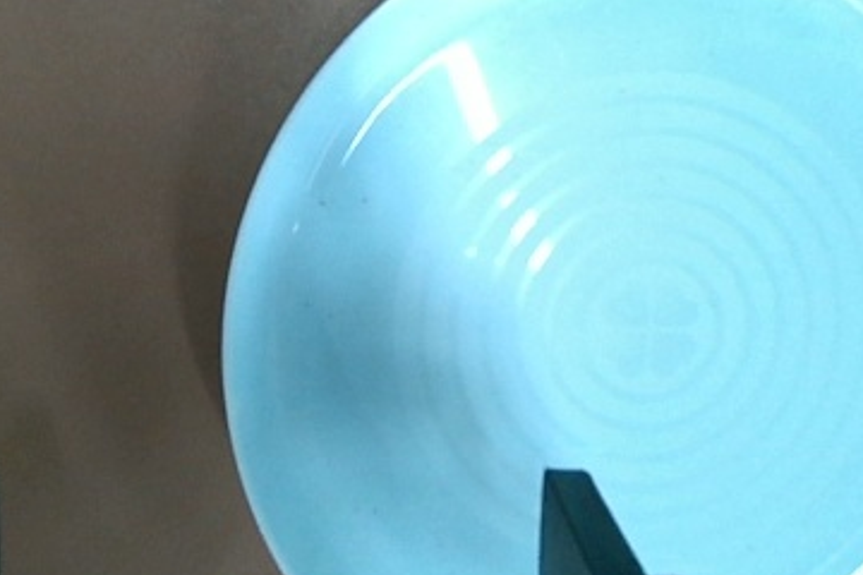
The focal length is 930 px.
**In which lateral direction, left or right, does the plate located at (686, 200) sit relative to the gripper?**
Right

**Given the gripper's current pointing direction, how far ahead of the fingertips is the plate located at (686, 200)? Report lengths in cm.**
Roughly 3.9 cm

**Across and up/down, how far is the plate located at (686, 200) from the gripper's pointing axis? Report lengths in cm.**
Right: 8.6 cm / up: 4.6 cm

